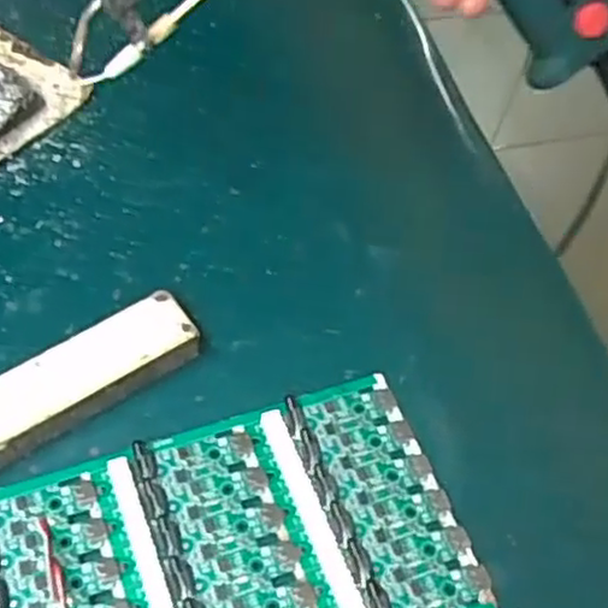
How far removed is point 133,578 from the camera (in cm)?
25.9

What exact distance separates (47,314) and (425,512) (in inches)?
7.08

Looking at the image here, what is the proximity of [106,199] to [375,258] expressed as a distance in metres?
0.131

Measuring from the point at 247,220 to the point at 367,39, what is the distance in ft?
0.507

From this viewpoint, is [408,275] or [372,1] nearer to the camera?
[408,275]

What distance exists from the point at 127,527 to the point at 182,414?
0.054 meters

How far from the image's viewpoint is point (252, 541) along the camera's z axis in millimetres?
273

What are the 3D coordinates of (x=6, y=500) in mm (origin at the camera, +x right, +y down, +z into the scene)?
(-112, 74, 272)

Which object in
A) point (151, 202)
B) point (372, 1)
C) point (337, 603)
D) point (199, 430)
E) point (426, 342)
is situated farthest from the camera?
point (372, 1)

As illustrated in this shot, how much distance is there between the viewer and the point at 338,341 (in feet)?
1.101

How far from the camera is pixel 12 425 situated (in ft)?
0.902

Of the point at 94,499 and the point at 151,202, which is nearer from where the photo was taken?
the point at 94,499

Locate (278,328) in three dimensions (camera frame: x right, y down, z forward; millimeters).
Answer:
(-12, 12, 338)

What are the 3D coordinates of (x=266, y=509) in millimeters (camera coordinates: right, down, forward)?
(-14, 79, 281)

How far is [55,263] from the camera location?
13.50 inches

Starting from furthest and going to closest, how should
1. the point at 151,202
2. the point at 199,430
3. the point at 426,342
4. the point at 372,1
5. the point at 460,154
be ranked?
the point at 372,1
the point at 460,154
the point at 151,202
the point at 426,342
the point at 199,430

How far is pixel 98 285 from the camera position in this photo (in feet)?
1.110

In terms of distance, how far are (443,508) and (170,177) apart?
0.682ft

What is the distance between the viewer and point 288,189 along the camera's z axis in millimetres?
391

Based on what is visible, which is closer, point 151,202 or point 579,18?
point 579,18

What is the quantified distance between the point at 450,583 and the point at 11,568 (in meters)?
0.160

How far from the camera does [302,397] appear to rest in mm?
312

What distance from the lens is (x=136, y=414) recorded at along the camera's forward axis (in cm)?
30.4
